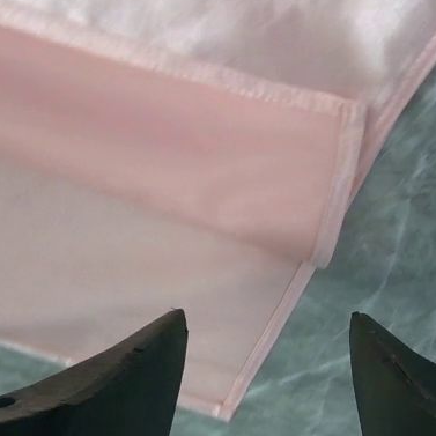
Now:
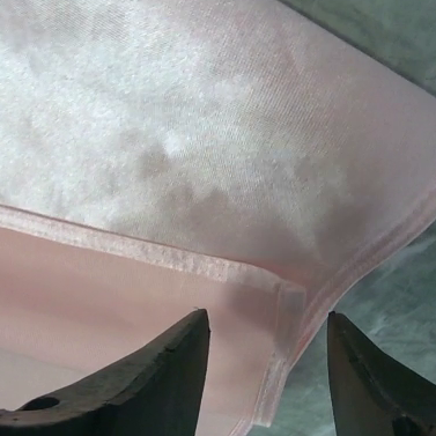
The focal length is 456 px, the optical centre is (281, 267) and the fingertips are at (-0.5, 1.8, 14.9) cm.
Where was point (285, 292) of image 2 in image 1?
[347, 114]
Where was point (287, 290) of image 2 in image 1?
[349, 113]
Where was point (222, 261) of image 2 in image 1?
[290, 87]
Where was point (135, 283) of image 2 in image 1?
[209, 107]
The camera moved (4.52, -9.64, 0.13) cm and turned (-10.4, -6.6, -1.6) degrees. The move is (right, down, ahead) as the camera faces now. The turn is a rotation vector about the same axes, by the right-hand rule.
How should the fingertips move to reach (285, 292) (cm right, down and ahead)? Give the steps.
Match in image 1: (347, 114)
Lens distortion: small
Without the rotation = (347, 114) rotated by (10.4, 6.6, 1.6) degrees = (416, 12)
Parallax in y = 12 - 292 = -280 px
Pixels from centre = 12 - 267 = -255 px
Depth = (focal length * move down - pixels from centre * move ahead) / parallax = (456 * (-9.64) - (-255) * 0.13) / (-280) = (-4395.84 - (-33.15)) / (-280) = -4362.69 / (-280) = 15.6 cm
Right of the camera = (x - centre x) * depth / focal length = (285 - 281) * 15.6 / 456 = 0.1 cm
Down from the camera = (y - centre y) * depth / focal length = (292 - 267) * 15.6 / 456 = 0.9 cm
Offset = (right, down, depth) - fingertips = (0.1, 0.9, 15.6) - (-0.5, 1.8, 14.9) = (0.6, -0.9, 0.7) cm
Would closing now pinch that exact spot? maybe
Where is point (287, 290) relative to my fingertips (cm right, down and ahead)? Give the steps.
Match in image 1: (349, 113)
Lens distortion: small
Without the rotation = (349, 113) rotated by (10.4, 6.6, 1.6) degrees = (418, 11)
Parallax in y = 11 - 290 = -279 px
Pixels from centre = 11 - 267 = -256 px
Depth = (focal length * move down - pixels from centre * move ahead) / parallax = (456 * (-9.64) - (-256) * 0.13) / (-279) = (-4395.84 - (-33.28)) / (-279) = -4362.56 / (-279) = 15.6 cm
Right of the camera = (x - centre x) * depth / focal length = (287 - 281) * 15.6 / 456 = 0.2 cm
Down from the camera = (y - centre y) * depth / focal length = (290 - 267) * 15.6 / 456 = 0.8 cm
Offset = (right, down, depth) - fingertips = (0.2, 0.8, 15.6) - (-0.5, 1.8, 14.9) = (0.7, -1.0, 0.7) cm
Would closing now pinch that exact spot? maybe
